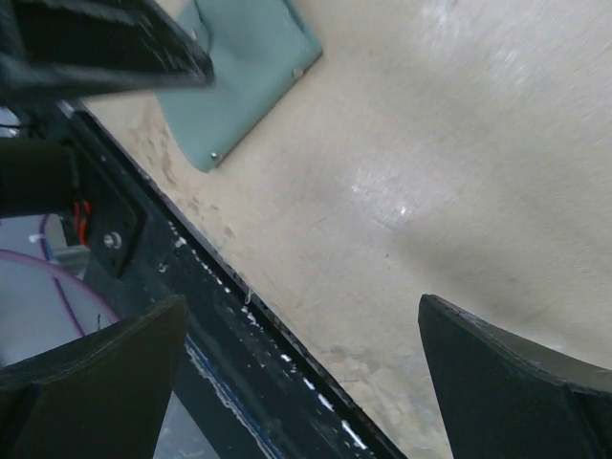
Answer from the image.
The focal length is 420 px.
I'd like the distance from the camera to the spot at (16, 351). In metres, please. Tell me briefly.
0.513 m, roughly.
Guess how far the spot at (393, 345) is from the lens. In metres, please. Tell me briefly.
0.208 m.
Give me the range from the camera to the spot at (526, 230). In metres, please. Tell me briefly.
The depth is 0.165 m.
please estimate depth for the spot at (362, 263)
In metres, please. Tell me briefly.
Around 0.212 m.
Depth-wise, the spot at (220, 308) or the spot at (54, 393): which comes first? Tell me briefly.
It's the spot at (54, 393).
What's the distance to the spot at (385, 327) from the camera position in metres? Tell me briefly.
Approximately 0.209 m.
